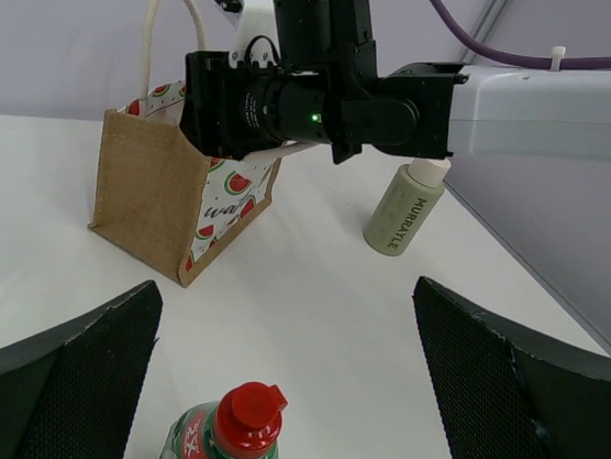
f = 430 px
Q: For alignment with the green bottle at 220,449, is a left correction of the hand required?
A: Yes.
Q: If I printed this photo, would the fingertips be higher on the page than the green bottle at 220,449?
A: Yes.
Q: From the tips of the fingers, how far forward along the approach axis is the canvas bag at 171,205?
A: Approx. 221 mm.
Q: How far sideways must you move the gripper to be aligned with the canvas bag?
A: Left 118 mm.
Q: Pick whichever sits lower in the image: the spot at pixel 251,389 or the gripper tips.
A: The spot at pixel 251,389.
